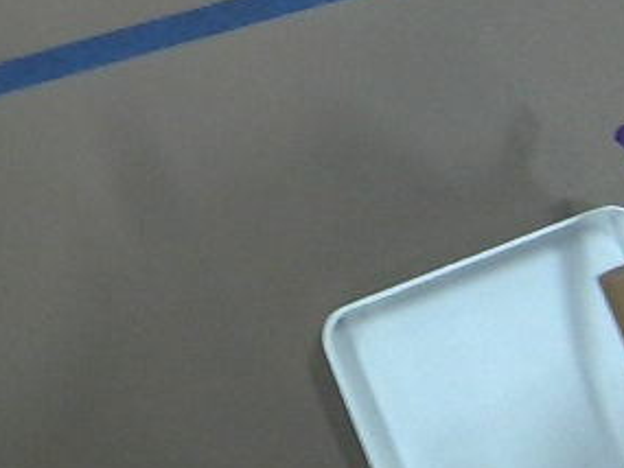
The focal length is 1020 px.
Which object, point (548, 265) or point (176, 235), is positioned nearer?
point (176, 235)

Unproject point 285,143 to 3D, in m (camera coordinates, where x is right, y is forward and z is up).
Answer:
(-0.008, 0.320, 0.028)

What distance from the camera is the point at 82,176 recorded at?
1.005 feet

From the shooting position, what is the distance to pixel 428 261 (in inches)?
12.90

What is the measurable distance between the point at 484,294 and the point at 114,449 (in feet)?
0.405

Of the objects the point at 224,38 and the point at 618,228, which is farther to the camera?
the point at 618,228

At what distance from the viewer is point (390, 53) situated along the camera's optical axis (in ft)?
1.080

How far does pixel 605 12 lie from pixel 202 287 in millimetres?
160

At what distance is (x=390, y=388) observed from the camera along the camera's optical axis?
12.69 inches

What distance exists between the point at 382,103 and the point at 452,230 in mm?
45

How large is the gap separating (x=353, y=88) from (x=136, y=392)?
11.6cm

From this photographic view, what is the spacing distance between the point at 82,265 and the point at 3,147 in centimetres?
4.4

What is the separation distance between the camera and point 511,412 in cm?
33.0

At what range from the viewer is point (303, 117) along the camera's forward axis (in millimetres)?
322

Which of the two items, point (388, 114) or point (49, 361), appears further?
point (388, 114)

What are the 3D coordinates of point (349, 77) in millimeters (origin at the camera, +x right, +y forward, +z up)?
(12, 326, 50)

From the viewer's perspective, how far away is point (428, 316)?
1.070ft

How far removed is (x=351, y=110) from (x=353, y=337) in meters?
0.071

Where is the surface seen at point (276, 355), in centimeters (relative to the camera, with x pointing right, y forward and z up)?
(-1.1, 31.6, -3.7)

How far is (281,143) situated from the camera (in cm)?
32.0

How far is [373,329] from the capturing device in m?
0.322
